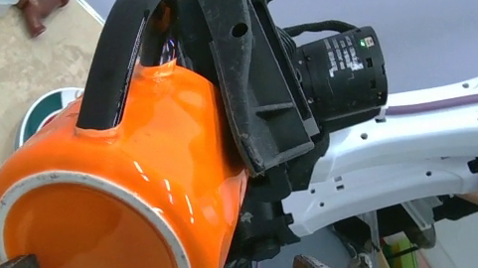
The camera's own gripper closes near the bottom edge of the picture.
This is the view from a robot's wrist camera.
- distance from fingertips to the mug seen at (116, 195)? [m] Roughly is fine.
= 0.04
